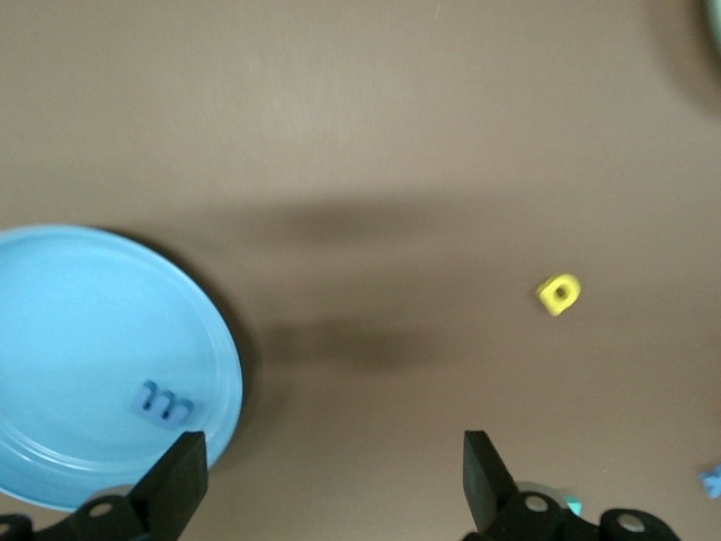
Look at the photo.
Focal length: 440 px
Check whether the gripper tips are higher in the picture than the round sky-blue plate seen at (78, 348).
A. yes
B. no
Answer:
B.
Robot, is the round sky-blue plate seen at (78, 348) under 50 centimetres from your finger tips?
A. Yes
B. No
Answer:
A.
